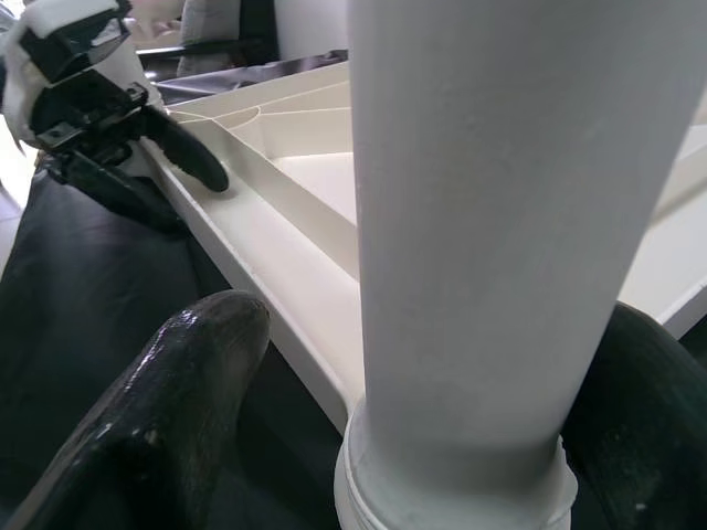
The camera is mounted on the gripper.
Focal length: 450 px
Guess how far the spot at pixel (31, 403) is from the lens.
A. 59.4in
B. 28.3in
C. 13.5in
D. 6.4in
D
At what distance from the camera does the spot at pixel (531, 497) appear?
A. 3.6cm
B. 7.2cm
B
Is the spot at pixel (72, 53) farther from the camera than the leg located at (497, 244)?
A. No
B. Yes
B
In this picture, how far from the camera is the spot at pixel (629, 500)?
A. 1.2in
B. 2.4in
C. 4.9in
B
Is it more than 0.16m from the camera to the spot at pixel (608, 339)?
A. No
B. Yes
A
